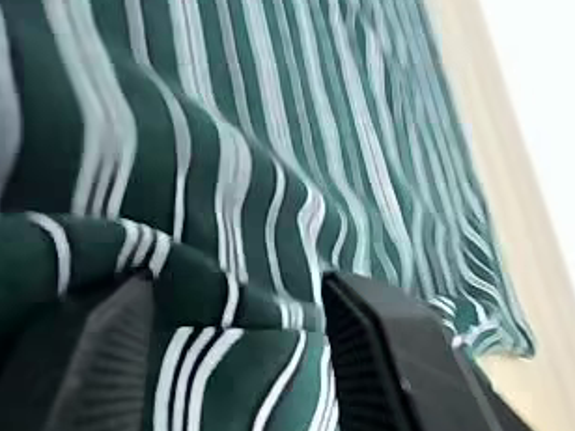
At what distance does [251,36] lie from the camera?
19.0 cm

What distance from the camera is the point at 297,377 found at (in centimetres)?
13.5

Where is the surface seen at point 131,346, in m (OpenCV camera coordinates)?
(-0.023, 0.019, 0.081)

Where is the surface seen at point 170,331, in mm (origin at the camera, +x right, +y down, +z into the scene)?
(-23, 23, 108)

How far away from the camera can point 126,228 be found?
94 millimetres

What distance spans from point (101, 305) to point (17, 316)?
0.01m

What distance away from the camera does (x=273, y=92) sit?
196 mm

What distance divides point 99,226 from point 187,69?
0.227ft

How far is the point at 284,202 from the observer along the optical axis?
158 millimetres

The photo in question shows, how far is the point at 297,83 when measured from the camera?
0.716 ft

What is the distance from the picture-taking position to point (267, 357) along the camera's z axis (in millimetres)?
129

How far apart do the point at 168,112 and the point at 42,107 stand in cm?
3.4

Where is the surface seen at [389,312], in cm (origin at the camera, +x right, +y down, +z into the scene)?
(1.3, 1.3, 7.7)

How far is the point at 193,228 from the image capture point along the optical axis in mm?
121

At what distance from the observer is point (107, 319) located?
0.237 feet

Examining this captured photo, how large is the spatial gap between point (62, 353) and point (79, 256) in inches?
0.82
